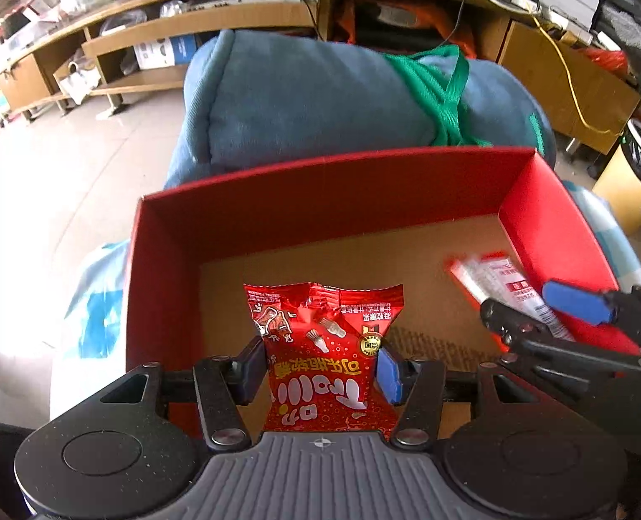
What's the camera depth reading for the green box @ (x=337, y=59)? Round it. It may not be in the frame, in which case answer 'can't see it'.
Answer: can't see it
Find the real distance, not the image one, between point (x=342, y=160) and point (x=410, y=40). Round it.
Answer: about 25 inches
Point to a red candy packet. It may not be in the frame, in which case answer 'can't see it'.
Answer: (x=323, y=354)
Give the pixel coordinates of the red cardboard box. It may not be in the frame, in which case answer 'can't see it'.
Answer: (x=348, y=187)
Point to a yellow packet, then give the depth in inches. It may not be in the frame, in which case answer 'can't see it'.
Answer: can't see it
